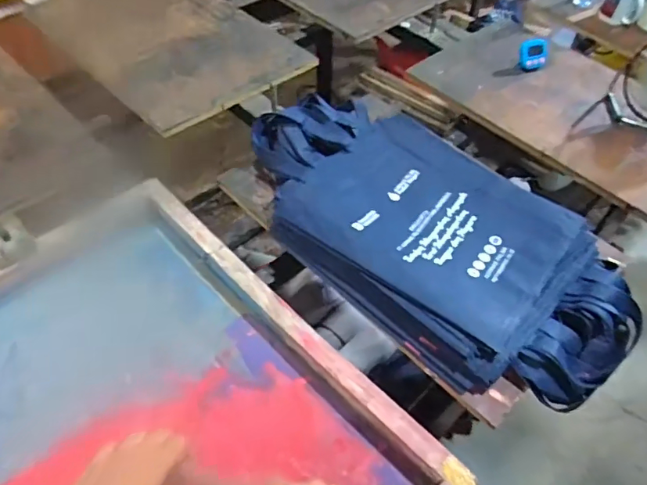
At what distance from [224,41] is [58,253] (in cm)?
65.0

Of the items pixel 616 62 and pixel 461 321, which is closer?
pixel 461 321

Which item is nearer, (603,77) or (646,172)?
(646,172)

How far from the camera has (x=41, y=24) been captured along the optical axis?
1293 mm

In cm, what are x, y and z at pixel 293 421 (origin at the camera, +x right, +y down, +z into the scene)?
(-3.7, 22.6, 62.7)

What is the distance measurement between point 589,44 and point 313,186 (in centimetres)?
99.6

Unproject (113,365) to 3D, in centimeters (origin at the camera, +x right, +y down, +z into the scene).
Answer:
(-27.9, 16.5, 68.0)

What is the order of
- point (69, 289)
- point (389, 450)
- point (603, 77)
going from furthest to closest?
point (603, 77) > point (69, 289) > point (389, 450)

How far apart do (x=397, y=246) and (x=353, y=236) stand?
6.9 centimetres

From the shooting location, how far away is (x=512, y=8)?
2.198 m

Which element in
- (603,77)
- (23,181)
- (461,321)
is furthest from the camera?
(603,77)

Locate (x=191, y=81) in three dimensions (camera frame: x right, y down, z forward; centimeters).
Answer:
(-27.3, -33.5, 104.9)

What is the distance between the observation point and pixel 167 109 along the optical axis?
3.327 feet

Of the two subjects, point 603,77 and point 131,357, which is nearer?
point 131,357

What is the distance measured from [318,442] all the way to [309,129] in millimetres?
522

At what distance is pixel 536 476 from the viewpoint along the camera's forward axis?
134.0cm

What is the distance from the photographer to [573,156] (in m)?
0.968

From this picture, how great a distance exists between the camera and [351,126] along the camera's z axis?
0.892m

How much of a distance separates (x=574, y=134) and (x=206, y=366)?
83.4cm

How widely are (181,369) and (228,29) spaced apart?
2.911ft

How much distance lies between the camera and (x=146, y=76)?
1.063 metres

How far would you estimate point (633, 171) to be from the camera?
3.022 feet

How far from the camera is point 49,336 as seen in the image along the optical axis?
0.707 metres
